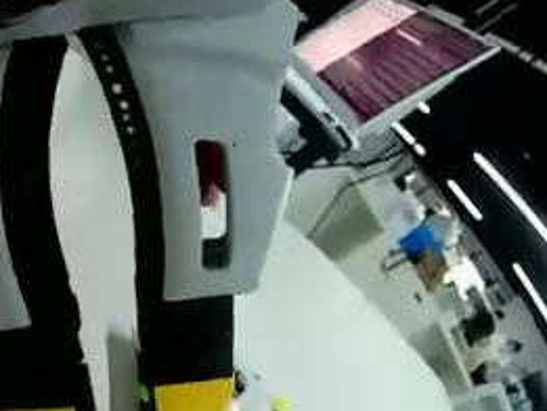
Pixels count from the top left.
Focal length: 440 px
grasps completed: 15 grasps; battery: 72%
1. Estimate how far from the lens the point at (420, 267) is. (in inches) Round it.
Approximately 111 inches
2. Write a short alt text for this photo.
A tilted view from a gripper camera shows a white table, a screen and a busy room in the background.
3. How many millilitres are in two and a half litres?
2,500 millilitres
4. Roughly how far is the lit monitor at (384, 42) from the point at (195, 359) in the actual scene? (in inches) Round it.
Approximately 26 inches
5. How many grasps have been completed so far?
15 grasps have been completed.
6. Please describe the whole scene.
The view is tilted, with grey and black gripper parts filling the left side above a white surface. A screen with a pinkish display is at the top, and behind it is a large room with people, desks and bright strip lights on a dark ceiling.
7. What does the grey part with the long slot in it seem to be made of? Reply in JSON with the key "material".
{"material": "plastic"}
